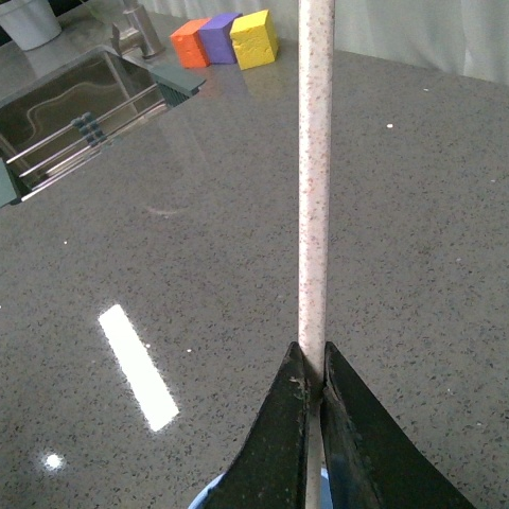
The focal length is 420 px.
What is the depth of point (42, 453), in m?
0.321
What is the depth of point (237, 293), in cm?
37.4
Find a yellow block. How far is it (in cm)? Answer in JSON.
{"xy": [251, 34], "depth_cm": 66.7}
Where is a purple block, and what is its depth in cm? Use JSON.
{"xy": [214, 34], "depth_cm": 70.9}
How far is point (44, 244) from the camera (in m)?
0.534
